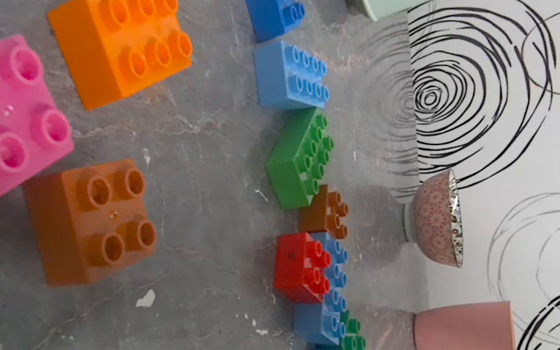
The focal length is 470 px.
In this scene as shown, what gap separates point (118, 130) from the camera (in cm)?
17.5

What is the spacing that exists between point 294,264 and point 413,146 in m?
0.528

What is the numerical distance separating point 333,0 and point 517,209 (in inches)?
18.39

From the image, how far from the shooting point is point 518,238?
0.749 meters

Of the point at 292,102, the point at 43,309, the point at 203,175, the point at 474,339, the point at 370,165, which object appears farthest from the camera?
the point at 474,339

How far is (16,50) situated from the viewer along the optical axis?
0.112 meters

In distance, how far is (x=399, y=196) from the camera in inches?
24.87

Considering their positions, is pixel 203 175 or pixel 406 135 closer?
pixel 203 175

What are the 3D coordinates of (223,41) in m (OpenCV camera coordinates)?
(-0.032, -0.066, 0.262)

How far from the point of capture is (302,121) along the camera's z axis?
1.045 feet

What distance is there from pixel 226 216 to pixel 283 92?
8.6 cm

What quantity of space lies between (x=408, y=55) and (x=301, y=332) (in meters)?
0.633

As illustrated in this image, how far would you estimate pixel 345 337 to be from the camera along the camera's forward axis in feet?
1.059

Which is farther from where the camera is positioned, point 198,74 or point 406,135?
point 406,135

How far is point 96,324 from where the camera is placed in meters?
0.150

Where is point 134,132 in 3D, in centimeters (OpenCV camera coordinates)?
(-5.9, -1.5, 18.4)

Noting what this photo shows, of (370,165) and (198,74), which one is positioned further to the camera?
(370,165)

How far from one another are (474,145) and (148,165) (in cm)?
71.0

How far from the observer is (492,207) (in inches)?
30.45

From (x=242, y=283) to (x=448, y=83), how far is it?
692 mm

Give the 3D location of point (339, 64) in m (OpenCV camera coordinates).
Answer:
(0.050, -0.092, 0.456)

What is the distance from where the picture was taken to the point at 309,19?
39.5 cm

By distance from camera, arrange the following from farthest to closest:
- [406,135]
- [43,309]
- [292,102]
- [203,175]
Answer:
[406,135] → [292,102] → [203,175] → [43,309]
